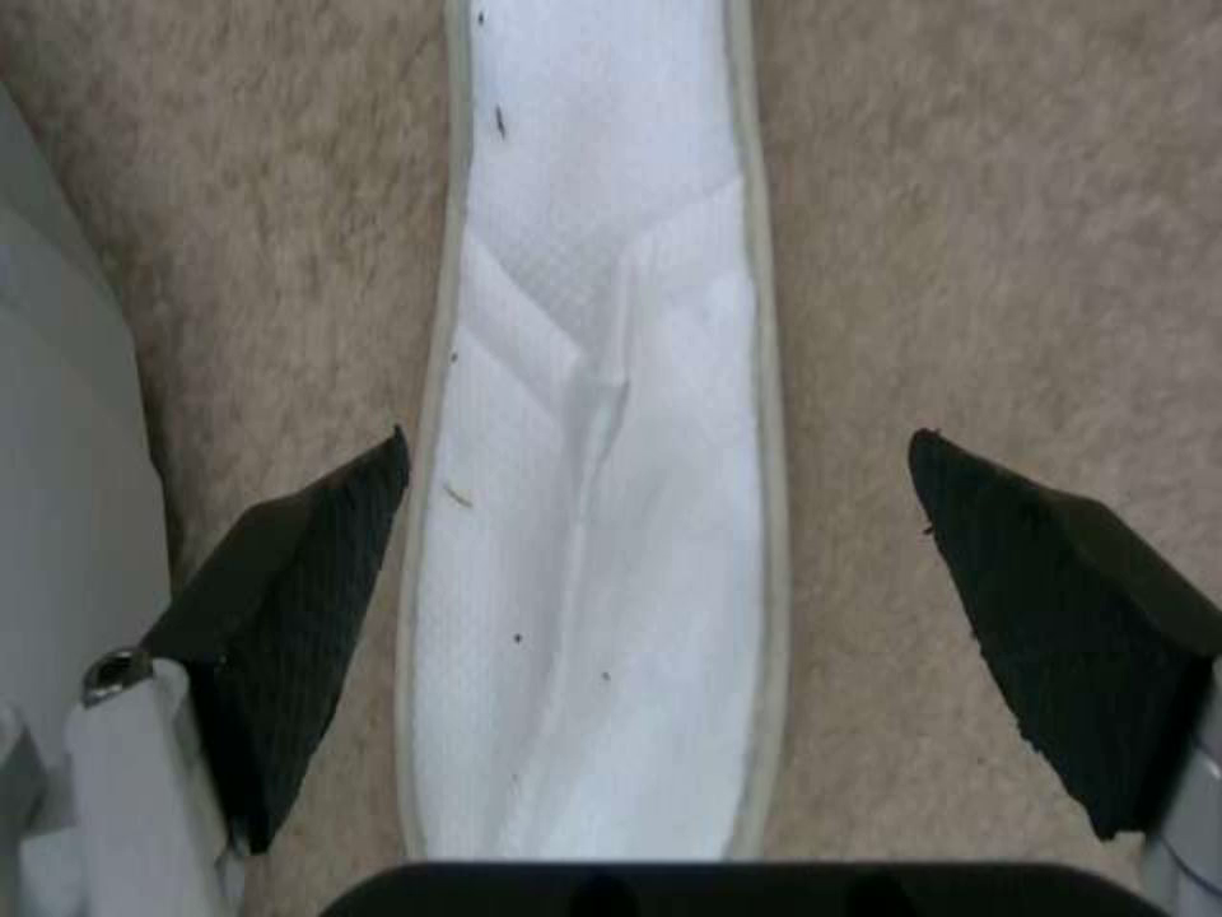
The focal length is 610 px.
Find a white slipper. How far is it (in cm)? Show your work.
Pixel: (596, 600)
Endpoints: (419, 429), (782, 429)
Span in pixels = 782 - 419 = 363 px
Actual span ≈ 11.3 cm
Depth = focal length × actual span / span in pixels = 610 × 11.3 / 363 = 19.0 cm
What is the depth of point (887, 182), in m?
0.187
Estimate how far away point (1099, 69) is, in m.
0.177
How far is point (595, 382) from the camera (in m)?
0.177
